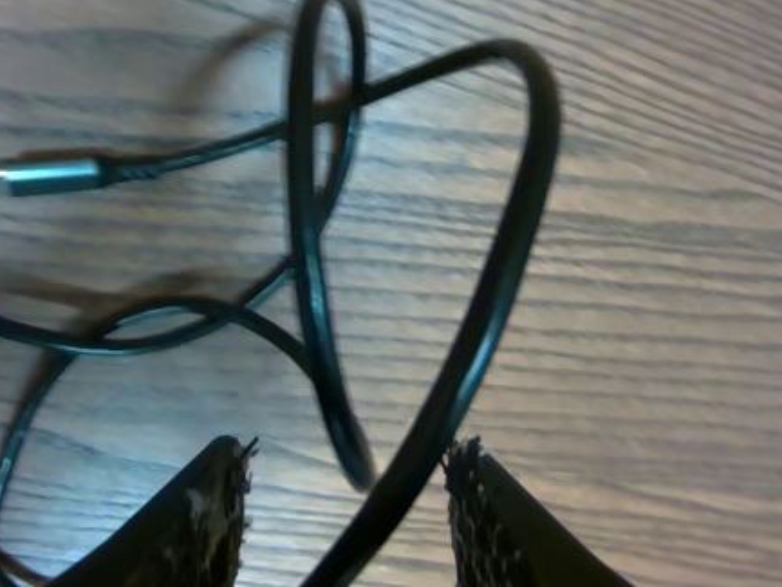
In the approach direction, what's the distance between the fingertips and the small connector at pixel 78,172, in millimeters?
80 mm from the fingertips.
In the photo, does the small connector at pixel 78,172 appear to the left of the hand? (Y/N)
Y
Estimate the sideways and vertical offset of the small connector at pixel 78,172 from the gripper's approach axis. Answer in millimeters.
The gripper should go 73 mm to the left and 25 mm up.
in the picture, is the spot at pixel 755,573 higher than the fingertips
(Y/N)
N.
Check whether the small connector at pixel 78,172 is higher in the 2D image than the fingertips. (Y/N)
Y.
